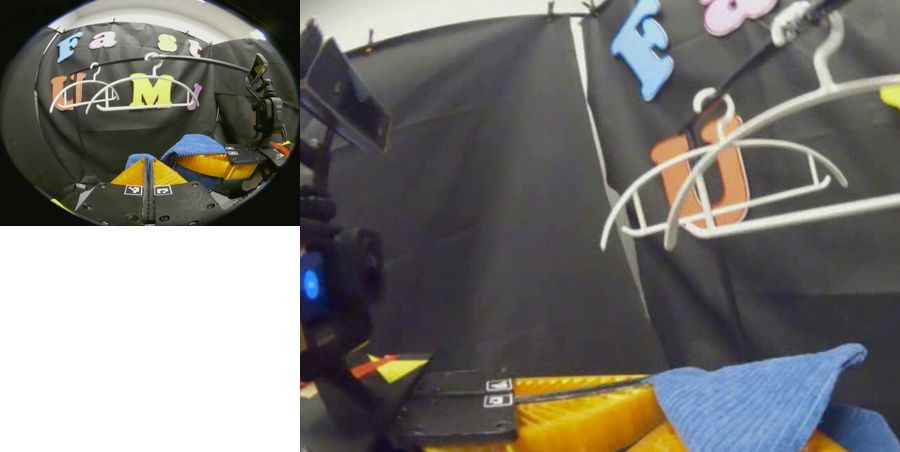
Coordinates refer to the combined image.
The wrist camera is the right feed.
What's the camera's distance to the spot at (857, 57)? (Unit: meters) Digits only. 0.514
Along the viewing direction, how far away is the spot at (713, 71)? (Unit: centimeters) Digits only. 81.6
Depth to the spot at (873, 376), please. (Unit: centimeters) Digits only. 56.9
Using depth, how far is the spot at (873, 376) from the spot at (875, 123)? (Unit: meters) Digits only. 0.629
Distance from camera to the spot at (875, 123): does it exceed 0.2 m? yes
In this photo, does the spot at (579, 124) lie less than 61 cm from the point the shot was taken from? no
